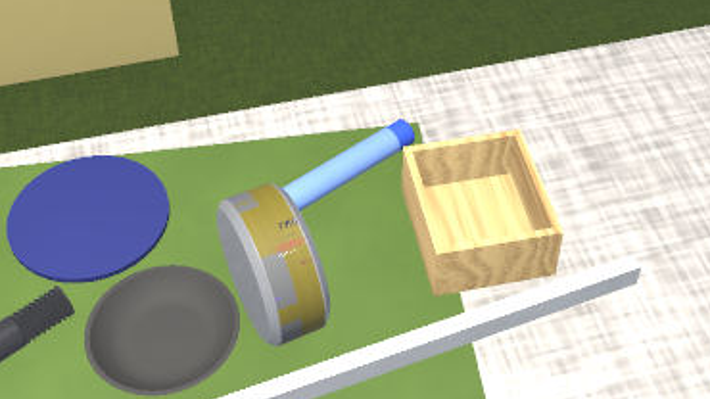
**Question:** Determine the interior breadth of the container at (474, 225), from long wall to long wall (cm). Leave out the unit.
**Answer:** 6

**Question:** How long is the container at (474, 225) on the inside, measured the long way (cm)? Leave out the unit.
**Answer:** 7

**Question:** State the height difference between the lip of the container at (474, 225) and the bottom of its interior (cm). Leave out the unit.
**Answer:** 4

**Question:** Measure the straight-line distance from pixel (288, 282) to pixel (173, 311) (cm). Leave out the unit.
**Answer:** 10

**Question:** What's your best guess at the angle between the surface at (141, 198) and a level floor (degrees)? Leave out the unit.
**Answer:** 0

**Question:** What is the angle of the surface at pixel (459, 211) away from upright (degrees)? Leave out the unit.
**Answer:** 90

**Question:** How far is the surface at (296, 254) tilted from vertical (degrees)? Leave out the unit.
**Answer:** 54

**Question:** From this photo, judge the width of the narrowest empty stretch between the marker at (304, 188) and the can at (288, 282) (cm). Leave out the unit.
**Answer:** 2

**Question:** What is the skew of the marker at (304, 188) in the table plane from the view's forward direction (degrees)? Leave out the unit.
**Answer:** 53

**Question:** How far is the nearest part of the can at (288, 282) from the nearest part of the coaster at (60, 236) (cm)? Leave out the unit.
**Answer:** 5

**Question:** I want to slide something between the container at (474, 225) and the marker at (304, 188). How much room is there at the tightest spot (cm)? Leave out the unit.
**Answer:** 2

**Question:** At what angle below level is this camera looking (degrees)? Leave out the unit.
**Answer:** 50

